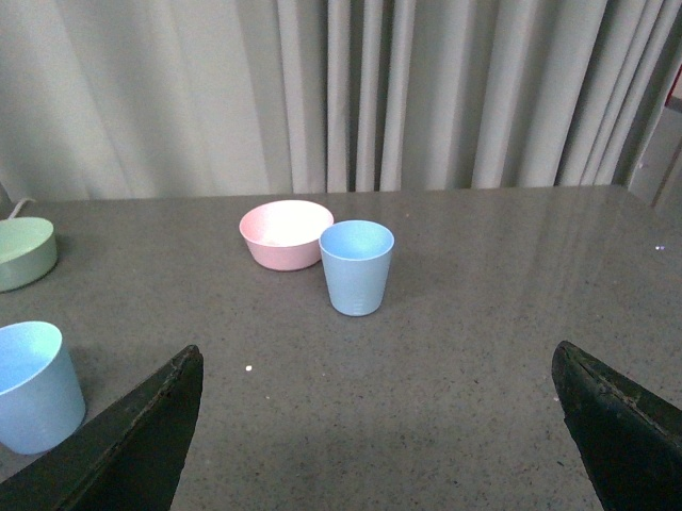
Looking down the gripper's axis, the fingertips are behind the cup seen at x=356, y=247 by 13.3 inches.
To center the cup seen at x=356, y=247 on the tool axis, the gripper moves 0.3 inches right and 6.0 inches down.
